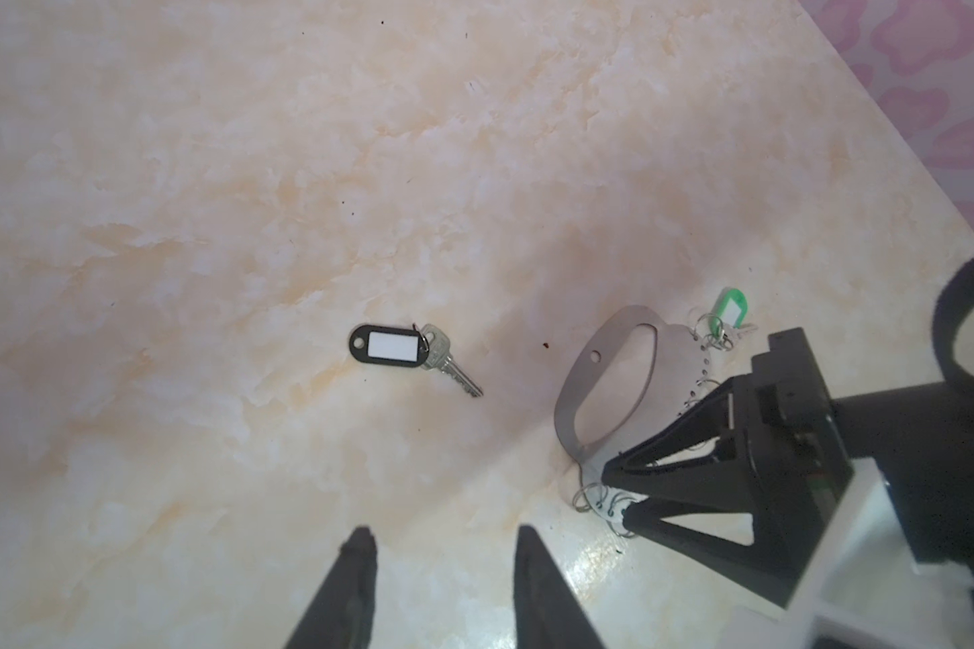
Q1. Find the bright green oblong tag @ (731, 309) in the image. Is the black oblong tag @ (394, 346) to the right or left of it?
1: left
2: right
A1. 1

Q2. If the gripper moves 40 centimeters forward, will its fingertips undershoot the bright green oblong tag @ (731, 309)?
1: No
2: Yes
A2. 1

